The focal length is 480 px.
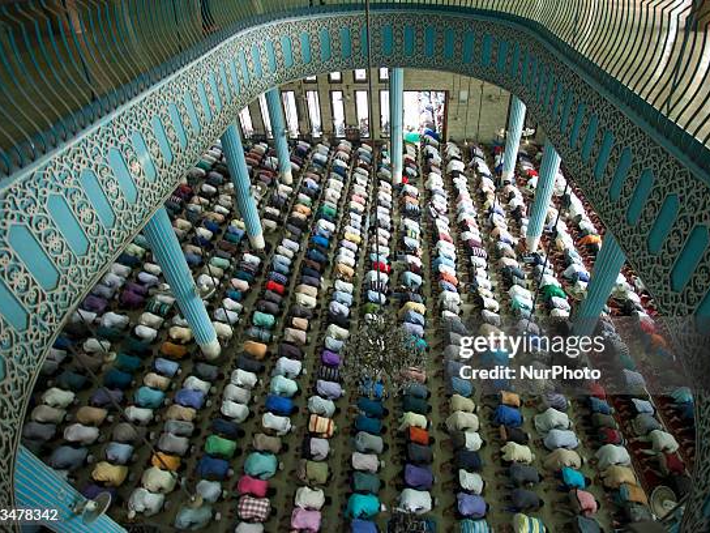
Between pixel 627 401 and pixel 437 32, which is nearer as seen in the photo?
pixel 627 401

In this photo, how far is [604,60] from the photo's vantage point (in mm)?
5810

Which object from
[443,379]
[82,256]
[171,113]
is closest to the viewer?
[82,256]

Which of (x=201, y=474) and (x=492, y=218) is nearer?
(x=201, y=474)

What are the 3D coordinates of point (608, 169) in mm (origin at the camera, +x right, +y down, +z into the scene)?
(2936, -1123, 5425)

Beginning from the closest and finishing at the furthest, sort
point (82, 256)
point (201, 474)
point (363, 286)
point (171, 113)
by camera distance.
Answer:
point (82, 256)
point (171, 113)
point (201, 474)
point (363, 286)

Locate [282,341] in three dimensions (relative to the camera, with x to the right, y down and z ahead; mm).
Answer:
(-1378, 1436, 9196)

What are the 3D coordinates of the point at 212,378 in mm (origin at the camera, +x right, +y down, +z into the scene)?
(-2538, 1989, 8613)

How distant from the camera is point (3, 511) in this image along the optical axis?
3.32m

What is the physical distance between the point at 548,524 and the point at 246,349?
573 centimetres

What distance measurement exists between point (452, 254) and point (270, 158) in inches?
259

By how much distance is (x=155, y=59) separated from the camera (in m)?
6.08

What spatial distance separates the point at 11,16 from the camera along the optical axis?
422 centimetres

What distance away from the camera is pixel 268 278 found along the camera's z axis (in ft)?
34.5

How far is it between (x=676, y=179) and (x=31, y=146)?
5.55 meters

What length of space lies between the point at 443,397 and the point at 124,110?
6.59m

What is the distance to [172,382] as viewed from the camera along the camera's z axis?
8685mm

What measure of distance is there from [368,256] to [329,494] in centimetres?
546

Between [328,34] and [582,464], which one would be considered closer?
[582,464]

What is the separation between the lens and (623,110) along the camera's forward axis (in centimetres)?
501

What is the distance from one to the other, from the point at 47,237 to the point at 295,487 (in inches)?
200

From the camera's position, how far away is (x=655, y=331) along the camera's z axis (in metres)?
8.83

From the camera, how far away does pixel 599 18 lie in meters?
6.40
